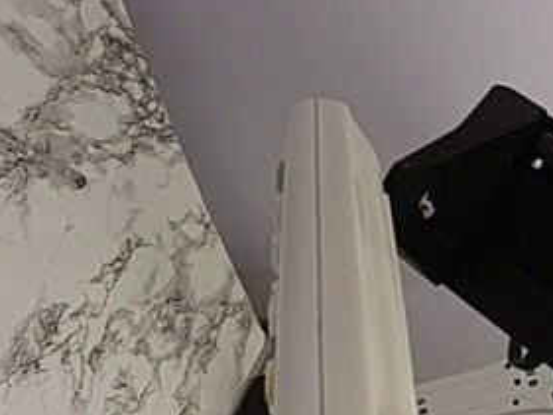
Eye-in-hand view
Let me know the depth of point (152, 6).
30.4 in.

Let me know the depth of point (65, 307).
20.3 in.

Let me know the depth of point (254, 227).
32.7 in.

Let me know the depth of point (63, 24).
24.2 in.

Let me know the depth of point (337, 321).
3.8 in.

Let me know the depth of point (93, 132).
24.4 in.

